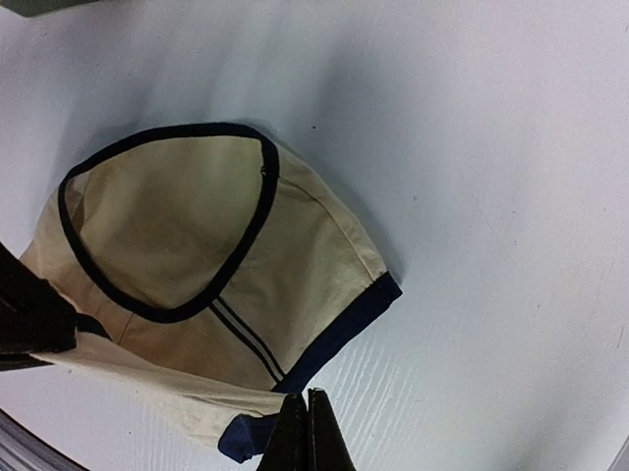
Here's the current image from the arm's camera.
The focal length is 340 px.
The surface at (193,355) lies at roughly 19.1 centimetres from the camera.
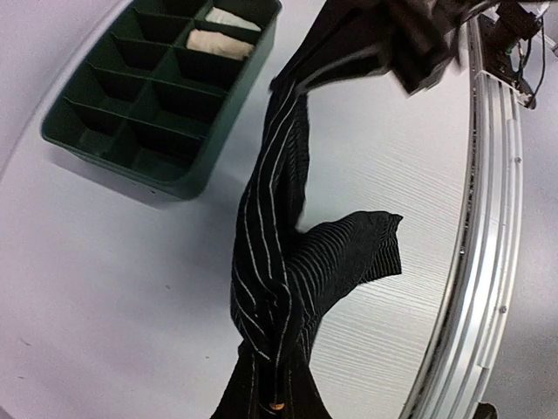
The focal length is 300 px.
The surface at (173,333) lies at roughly 31.7 centimetres from the camera.
